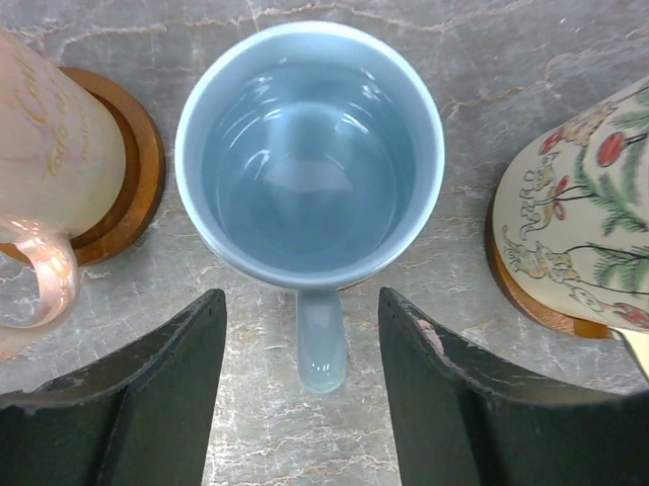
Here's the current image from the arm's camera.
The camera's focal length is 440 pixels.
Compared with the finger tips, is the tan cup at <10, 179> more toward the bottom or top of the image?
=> top
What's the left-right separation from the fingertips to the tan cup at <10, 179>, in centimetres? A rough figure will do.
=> left by 10 centimetres
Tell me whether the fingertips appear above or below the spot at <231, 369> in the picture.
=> above
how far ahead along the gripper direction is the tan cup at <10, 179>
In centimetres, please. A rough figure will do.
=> roughly 3 centimetres
